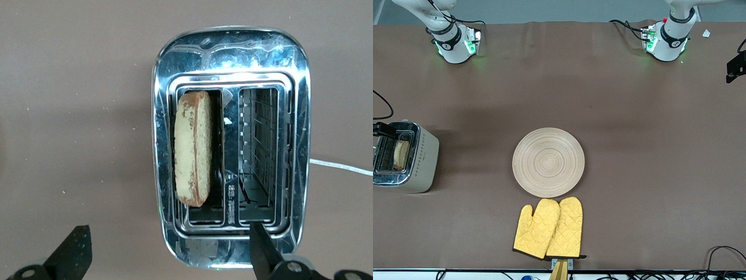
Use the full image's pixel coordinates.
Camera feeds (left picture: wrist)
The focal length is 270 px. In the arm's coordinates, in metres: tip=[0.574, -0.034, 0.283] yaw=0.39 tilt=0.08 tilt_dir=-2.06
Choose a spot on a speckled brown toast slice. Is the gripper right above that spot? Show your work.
Speckled brown toast slice: at (193, 147)
Spot straight below the gripper: (179, 189)
Offset right in the picture ≈ 0.013 m
Offset up in the picture ≈ 0.036 m
Picture right, in the arm's axes = (cos(yaw), sin(yaw)) = (cos(0.39), sin(0.39)) = (0.925, 0.380)
Picture up, in the arm's axes = (-sin(yaw), cos(yaw)) = (-0.380, 0.925)
Move = offset right × picture right + offset up × picture up = 0.013 × (0.925, 0.380) + 0.036 × (-0.380, 0.925) = (-0.002, 0.038) m
Goal = tip + move = (0.574, -0.034) + (-0.002, 0.038) = (0.572, 0.004) m
Length of the move = √((-0.002)² + 0.038²) = 0.038 m
Lined up (within 0.02 m)? 0.038 ≥ 0.02, so no
